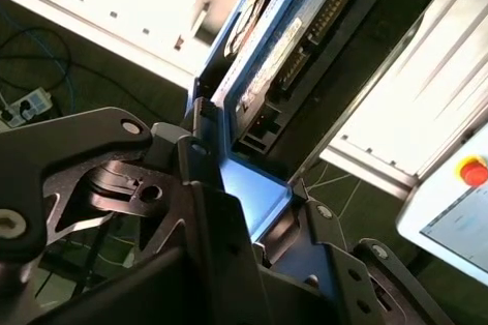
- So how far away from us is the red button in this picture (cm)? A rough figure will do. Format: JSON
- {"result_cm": 48}
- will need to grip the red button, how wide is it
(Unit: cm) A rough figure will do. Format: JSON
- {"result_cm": 3}
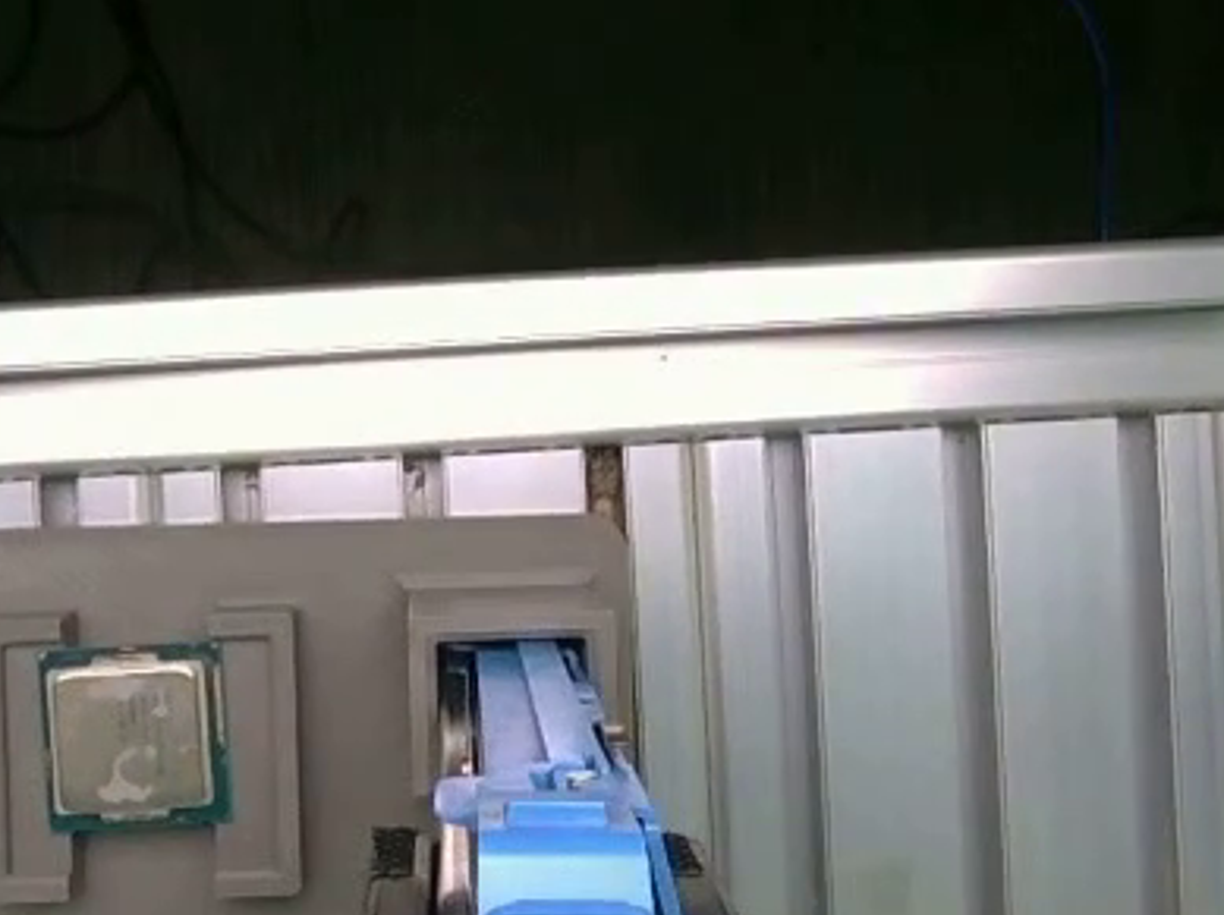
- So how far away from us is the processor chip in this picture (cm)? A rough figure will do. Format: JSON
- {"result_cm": 25}
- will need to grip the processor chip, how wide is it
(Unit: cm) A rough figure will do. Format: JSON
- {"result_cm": 4}
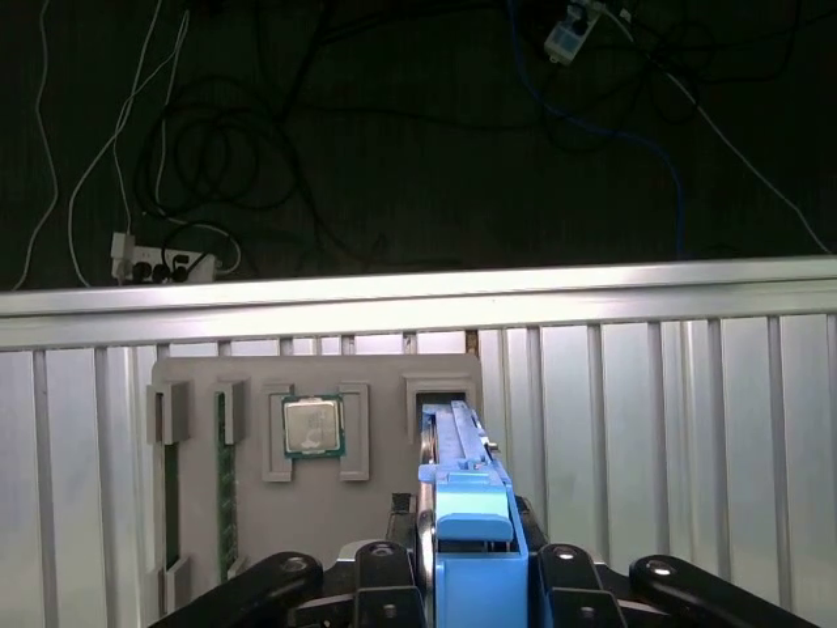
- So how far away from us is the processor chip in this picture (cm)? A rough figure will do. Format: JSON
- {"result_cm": 31}
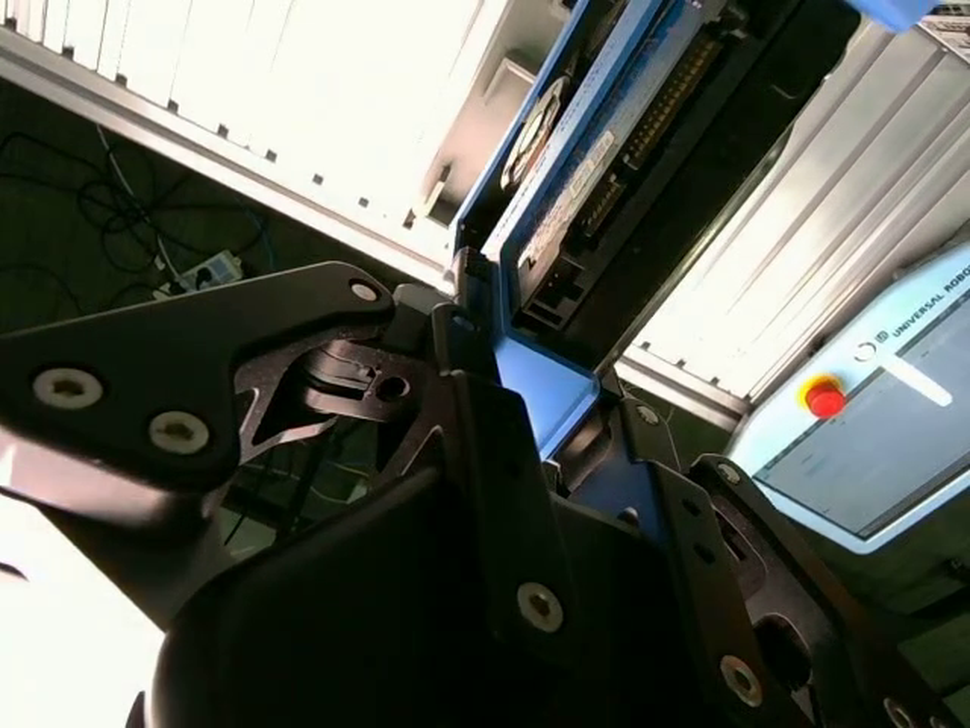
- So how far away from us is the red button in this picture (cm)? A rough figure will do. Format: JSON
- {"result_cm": 51}
